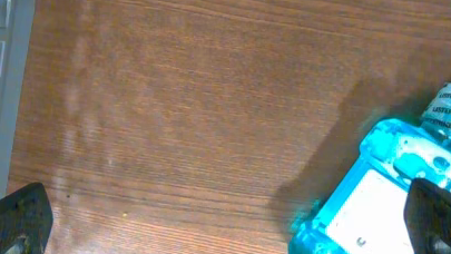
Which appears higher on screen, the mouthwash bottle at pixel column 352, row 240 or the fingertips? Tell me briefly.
The fingertips are higher in the image.
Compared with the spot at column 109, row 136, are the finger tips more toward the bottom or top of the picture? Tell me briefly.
The finger tips are nearer the bottom of the picture than the spot at column 109, row 136.
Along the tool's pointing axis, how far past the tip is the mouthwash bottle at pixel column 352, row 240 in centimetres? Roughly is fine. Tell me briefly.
10 cm ahead.
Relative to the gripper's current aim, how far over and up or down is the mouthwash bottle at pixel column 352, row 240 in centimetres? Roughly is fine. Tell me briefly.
Shift 8 cm right and 14 cm down.
